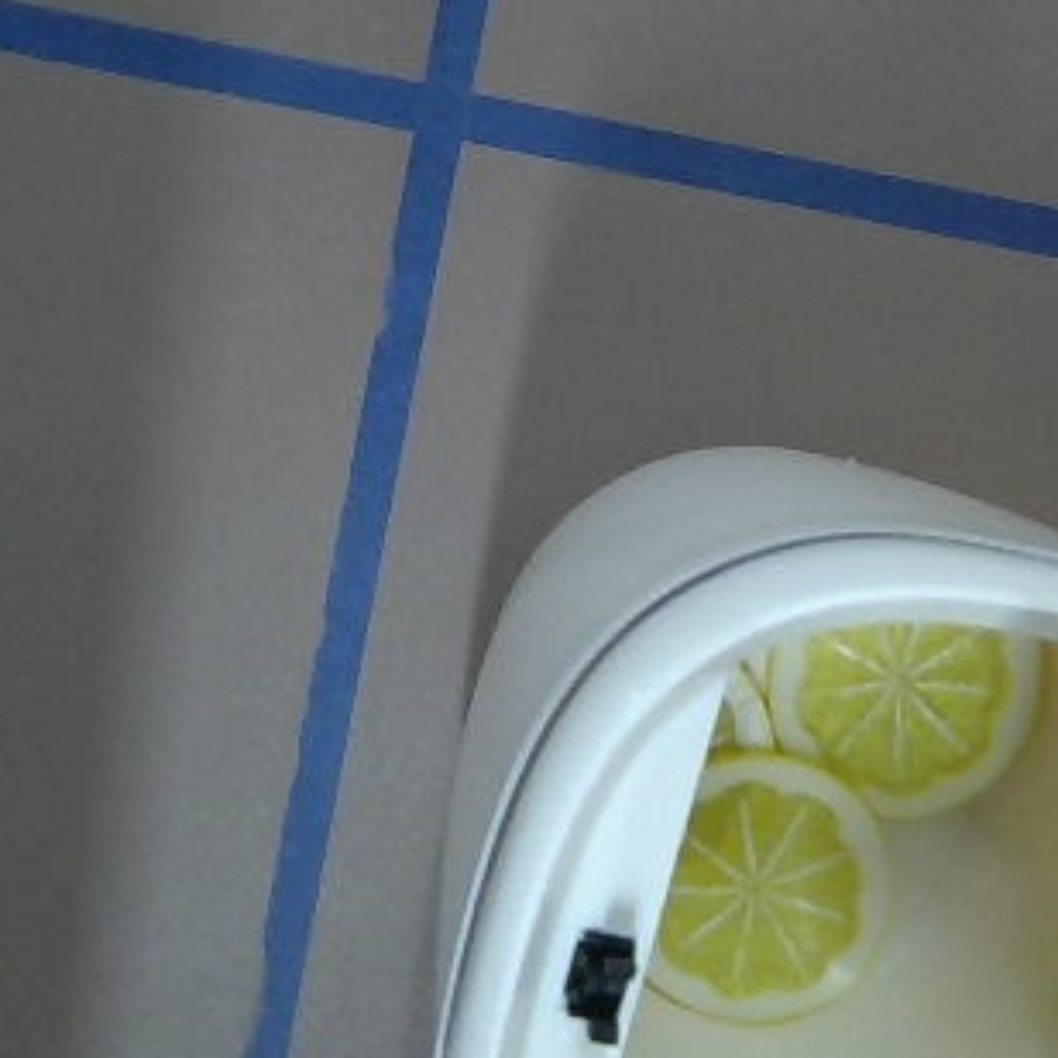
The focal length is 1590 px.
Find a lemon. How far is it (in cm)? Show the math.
Position in the image: (778, 894)
Edges: (745, 1017), (814, 769)
Span in the image = √((814 - 745)² + (1017 - 769)²) = 257 px
Actual span ≈ 5.6 cm
Distance from the camera = focal length · actual span / span in the image = 1590 · 5.6 / 257 = 34.6 cm
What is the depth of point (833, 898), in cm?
33.4
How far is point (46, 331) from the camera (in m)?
0.323
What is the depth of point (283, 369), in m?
0.326
